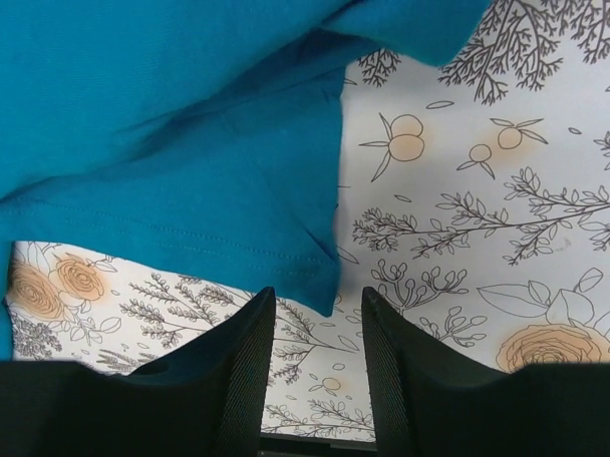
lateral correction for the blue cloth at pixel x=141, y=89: left
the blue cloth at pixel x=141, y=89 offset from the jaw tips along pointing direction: 0.9 cm
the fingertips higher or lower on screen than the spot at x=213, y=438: higher
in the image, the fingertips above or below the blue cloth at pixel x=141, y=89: below
